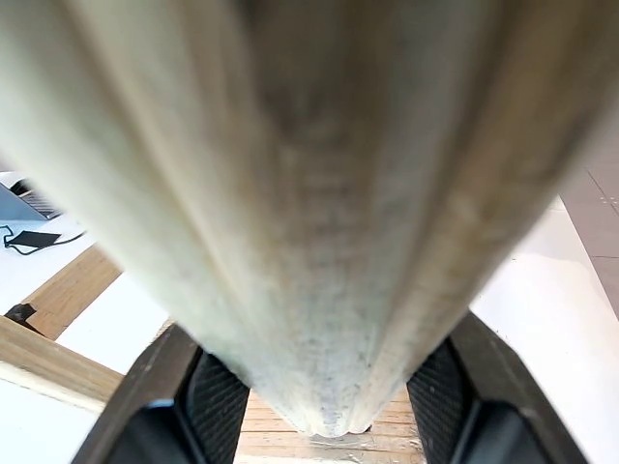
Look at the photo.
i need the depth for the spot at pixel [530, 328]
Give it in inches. 9.6 in
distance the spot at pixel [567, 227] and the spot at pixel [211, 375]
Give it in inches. 16.3 in
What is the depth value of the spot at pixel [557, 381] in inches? 8.2 in
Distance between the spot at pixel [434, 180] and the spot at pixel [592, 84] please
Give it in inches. 0.8 in
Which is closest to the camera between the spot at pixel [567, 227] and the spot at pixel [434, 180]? the spot at pixel [434, 180]
